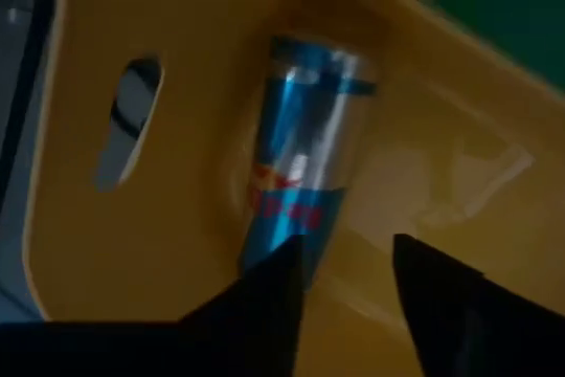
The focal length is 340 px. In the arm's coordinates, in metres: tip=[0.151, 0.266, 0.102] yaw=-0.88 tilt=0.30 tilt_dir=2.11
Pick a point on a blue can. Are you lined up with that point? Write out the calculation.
Blue can: at (295, 172)
Going straight down, the gripper lands at: (379, 177)
Offset right in the picture ≈ -0.037 m
Offset up in the picture ≈ 0.011 m
Picture right, in the arm's axes = (cos(yaw), sin(yaw)) = (cos(-0.88), sin(-0.88)) = (0.637, -0.771)
Picture up, in the arm's axes = (-sin(yaw), cos(yaw)) = (0.771, 0.637)
Move = offset right × picture right + offset up × picture up = -0.037 × (0.637, -0.771) + 0.011 × (0.771, 0.637) = (-0.015, 0.036) m
Target = tip + move = (0.151, 0.266) + (-0.015, 0.036) = (0.136, 0.302) m
Length of the move = √((-0.015)² + 0.036²) = 0.039 m
Lined up (within 0.02 m)? 0.039 ≥ 0.02, so no
